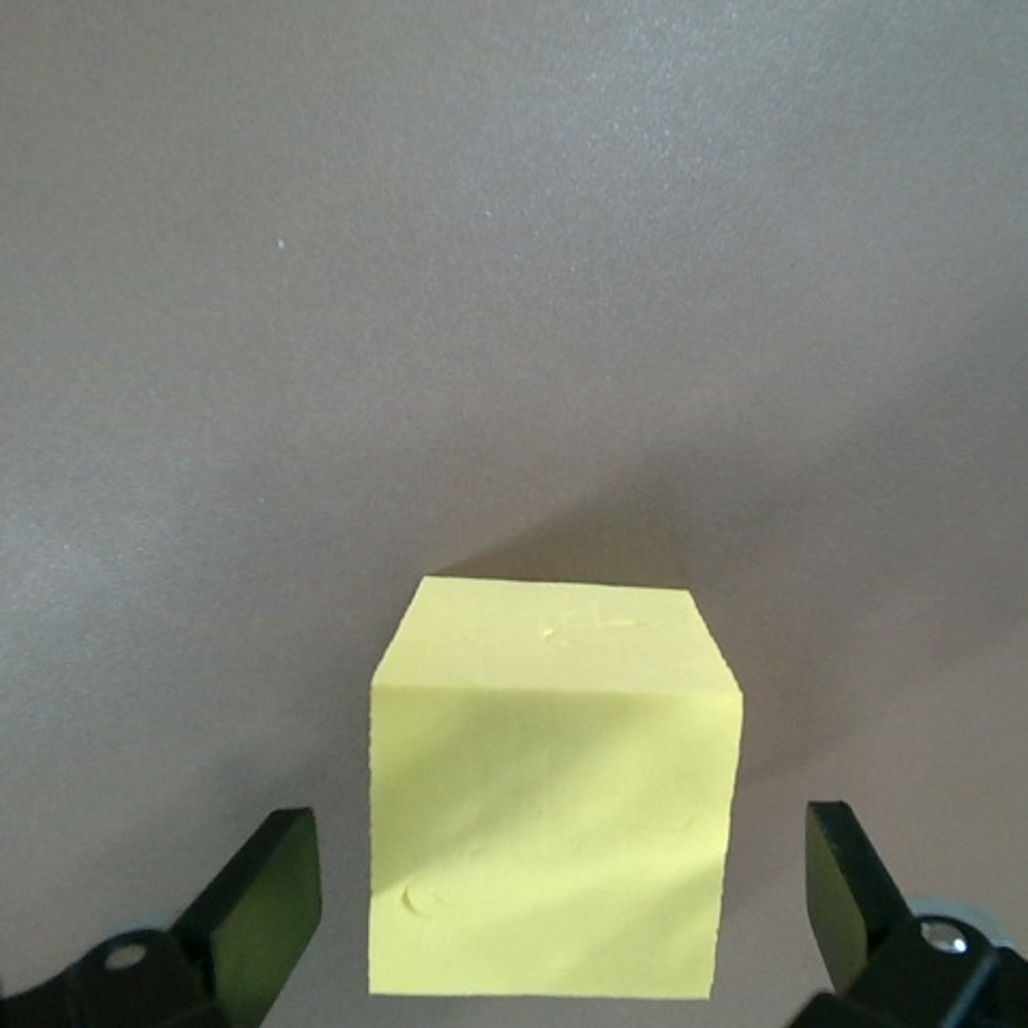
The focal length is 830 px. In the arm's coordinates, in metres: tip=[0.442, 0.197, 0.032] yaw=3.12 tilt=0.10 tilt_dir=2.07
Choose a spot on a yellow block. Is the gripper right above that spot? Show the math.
Yellow block: pixel (555, 780)
Going straight down, the gripper lands at: (563, 819)
Error right in the image ≈ -0.001 m
Error up in the image ≈ 0.019 m
Image right, in the arm's axes = (cos(yaw), sin(yaw)) = (cos(3.12), sin(3.12)) = (-1.000, 0.022)
Image up, in the arm's axes = (-sin(yaw), cos(yaw)) = (-0.022, -1.000)
Move = error right × image right + error up × image up = -0.001 × (-1.000, 0.022) + 0.019 × (-0.022, -1.000) = (0.001, -0.019) m
Target = tip + move = (0.442, 0.197) + (0.001, -0.019) = (0.443, 0.178) m
Distance to move = √(0.001² + (-0.019)²) = 0.019 m
Lined up (within 0.02 m)? 0.019 < 0.02, so yes
